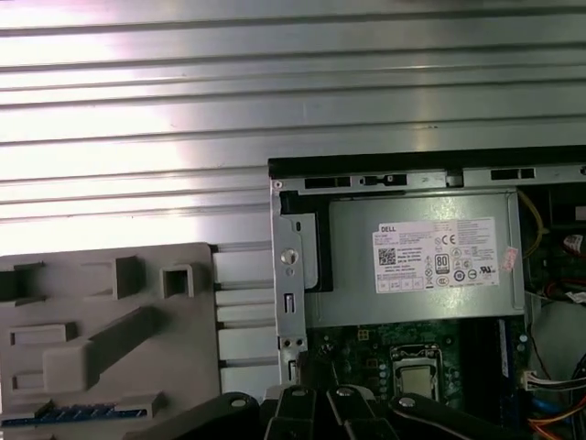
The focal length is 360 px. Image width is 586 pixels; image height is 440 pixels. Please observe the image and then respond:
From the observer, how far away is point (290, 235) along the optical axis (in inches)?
8.17

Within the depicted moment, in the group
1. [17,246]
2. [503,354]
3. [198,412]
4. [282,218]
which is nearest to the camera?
[198,412]

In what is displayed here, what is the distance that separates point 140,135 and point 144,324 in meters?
0.19

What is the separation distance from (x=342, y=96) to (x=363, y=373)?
0.930ft

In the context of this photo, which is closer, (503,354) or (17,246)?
(503,354)

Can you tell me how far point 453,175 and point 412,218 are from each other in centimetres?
3.5

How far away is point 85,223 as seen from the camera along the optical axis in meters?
0.37

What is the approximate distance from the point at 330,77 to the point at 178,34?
167 millimetres

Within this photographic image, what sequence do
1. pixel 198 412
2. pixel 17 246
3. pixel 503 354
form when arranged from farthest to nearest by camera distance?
pixel 17 246 > pixel 503 354 > pixel 198 412

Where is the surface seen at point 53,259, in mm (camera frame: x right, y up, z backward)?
(-241, -35, -364)

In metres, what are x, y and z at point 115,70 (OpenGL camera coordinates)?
(-0.185, 0.162, -0.377)

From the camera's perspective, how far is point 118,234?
371 millimetres

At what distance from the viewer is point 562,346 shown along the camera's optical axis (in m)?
0.38

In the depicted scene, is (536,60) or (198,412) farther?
(536,60)

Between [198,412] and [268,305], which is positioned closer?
[198,412]

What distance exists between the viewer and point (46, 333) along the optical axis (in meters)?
0.35

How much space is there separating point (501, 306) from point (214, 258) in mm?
258

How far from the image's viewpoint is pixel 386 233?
0.730 ft

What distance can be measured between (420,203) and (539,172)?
73mm

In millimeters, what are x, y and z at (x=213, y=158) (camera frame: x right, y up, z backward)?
(-81, 69, -376)

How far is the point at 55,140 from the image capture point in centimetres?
37.4

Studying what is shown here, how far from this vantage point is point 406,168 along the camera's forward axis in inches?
8.38

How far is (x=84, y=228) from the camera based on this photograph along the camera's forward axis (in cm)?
37.1
